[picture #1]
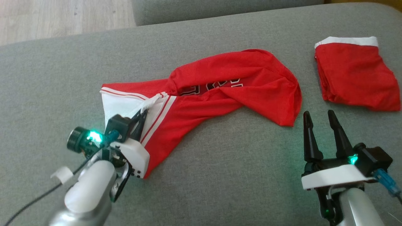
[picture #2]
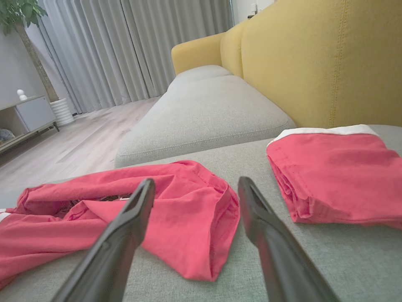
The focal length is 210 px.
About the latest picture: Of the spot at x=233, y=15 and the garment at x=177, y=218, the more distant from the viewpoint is the spot at x=233, y=15.
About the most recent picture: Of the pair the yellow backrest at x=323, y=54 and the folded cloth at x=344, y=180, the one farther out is the yellow backrest.
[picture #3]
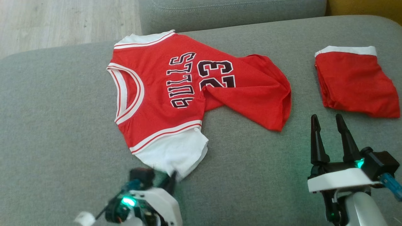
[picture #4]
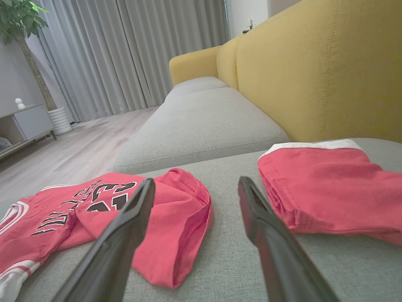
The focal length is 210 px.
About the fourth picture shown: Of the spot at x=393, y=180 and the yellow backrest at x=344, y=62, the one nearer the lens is the spot at x=393, y=180.
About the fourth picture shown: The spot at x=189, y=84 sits 2212 mm from the camera.
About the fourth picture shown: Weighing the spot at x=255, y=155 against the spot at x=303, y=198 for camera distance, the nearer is the spot at x=303, y=198.
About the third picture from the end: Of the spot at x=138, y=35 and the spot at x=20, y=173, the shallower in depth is the spot at x=20, y=173.
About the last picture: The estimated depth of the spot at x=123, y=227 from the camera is 75 mm.
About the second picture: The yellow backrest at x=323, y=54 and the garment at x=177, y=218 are 524 mm apart.
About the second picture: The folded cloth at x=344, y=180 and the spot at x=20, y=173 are 2134 mm apart.
